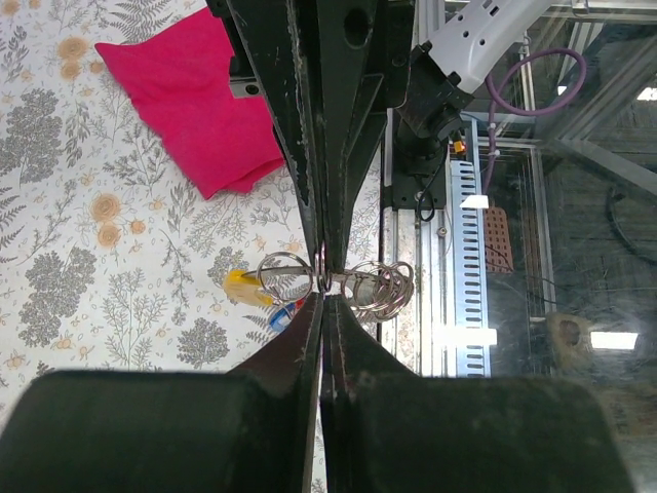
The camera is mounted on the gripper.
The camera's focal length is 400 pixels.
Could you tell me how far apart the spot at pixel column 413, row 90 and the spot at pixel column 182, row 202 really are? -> 324 millimeters
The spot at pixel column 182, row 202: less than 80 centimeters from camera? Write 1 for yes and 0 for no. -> 1
